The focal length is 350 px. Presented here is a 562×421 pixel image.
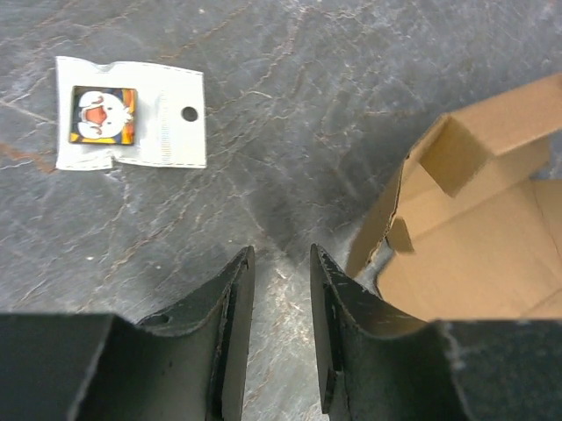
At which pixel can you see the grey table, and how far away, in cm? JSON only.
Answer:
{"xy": [290, 105], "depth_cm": 19.4}

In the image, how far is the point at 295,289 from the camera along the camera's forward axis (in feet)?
0.595

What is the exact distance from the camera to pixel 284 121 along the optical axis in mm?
191

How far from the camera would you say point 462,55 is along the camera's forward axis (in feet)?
0.804

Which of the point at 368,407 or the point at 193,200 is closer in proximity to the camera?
the point at 368,407

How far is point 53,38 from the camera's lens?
157mm

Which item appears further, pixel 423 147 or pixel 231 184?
pixel 231 184

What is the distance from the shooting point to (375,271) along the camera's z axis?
0.199 m

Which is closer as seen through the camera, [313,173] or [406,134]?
[313,173]

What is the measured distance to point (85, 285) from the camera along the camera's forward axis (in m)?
0.149

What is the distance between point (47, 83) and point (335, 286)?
15.6 centimetres

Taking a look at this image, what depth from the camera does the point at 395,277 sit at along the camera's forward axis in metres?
0.201

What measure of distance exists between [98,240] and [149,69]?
0.084 metres

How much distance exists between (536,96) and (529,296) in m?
0.149

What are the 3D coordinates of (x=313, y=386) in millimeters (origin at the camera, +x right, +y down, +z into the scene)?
(14, 91, 178)

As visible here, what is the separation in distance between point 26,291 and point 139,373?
13.5cm

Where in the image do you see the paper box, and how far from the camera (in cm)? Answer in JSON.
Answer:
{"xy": [474, 254], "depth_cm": 21.9}

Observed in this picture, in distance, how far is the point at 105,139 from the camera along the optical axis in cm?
15.0

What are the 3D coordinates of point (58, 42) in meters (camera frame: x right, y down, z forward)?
(-0.105, -0.078, 0.158)

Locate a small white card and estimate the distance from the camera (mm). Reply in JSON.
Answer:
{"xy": [130, 112], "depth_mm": 155}
